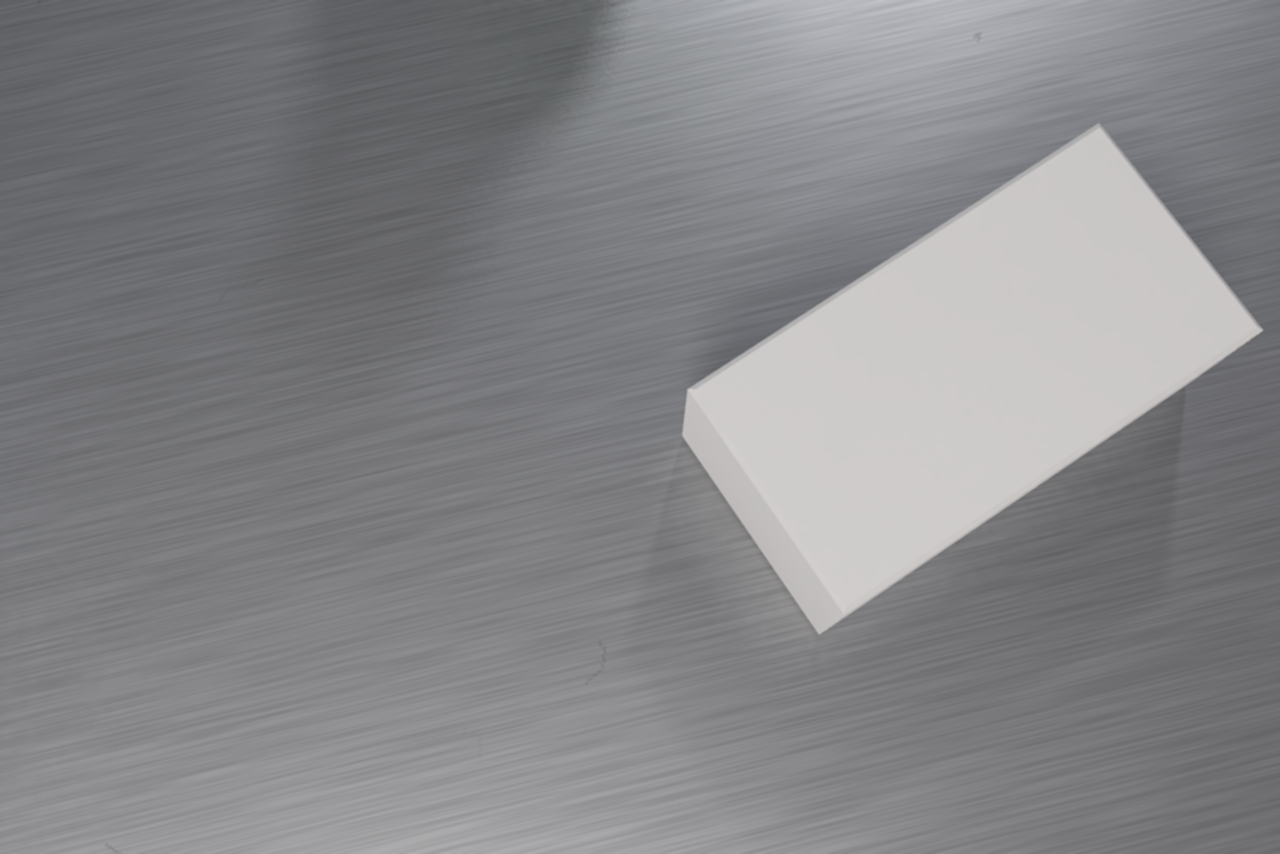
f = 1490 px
(1) What's the z-distance of the box near (960,375) from the camera?
[1] 537 millimeters [2] 339 millimeters [3] 213 millimeters [4] 135 millimeters
Solution: 3
(2) What's the camera's distance to the point at (220,503)?
[1] 479 millimeters [2] 242 millimeters
Solution: 2
(3) The point at (1163,206) is how far from the camera?
[1] 59 millimeters [2] 220 millimeters [3] 114 millimeters [4] 423 millimeters
Solution: 2
(4) What's the distance to the point at (1036,319) from the camera position?
[1] 88 millimeters [2] 138 millimeters [3] 215 millimeters [4] 337 millimeters
Solution: 3
(5) From the camera, how far is the point at (737,401)?
[1] 407 millimeters [2] 780 millimeters [3] 1493 millimeters [4] 213 millimeters
Solution: 4
(6) What depth would a depth sensor at the camera report for the point at (865,311)?
[1] 216 millimeters [2] 109 millimeters
Solution: 1
